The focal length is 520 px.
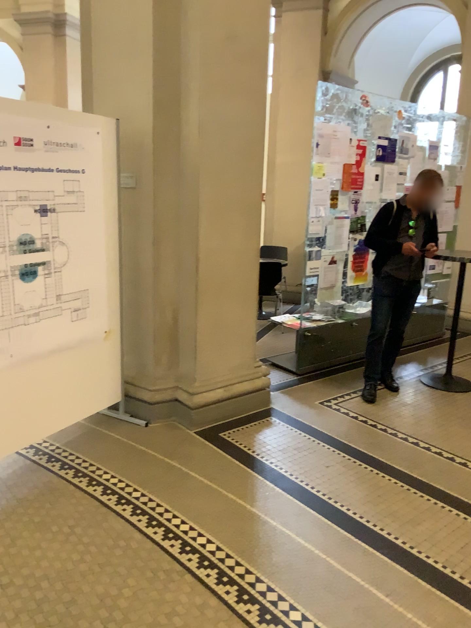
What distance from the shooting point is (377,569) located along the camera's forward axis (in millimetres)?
2199

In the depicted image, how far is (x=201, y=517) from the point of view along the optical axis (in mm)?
2504

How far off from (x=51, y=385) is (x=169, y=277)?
3.32 ft

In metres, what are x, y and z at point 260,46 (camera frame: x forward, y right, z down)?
(3.28, 0.15, -1.67)

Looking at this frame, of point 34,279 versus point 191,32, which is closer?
point 34,279

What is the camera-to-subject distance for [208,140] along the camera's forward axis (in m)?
3.20

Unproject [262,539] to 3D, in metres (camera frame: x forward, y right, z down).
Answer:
(2.36, 0.12, 1.03)

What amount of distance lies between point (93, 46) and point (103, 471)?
2.66 metres

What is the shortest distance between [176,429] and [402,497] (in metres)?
1.45

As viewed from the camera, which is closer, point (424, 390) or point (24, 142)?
point (24, 142)

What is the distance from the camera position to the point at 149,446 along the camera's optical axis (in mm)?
3178

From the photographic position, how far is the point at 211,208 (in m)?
3.33

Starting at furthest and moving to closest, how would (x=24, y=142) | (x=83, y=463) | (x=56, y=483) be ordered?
(x=83, y=463), (x=56, y=483), (x=24, y=142)

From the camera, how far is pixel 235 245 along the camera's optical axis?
3498 mm

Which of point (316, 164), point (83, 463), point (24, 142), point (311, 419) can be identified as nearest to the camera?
point (24, 142)

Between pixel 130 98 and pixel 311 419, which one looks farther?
pixel 311 419

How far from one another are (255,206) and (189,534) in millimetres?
2099

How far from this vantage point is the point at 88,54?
3514 millimetres

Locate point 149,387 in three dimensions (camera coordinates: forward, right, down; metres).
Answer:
(3.60, -0.60, 0.52)

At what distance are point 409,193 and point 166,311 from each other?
210cm

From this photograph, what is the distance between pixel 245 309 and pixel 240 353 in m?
0.32

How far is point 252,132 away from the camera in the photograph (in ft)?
11.0

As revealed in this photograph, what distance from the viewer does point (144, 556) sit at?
2.23 metres
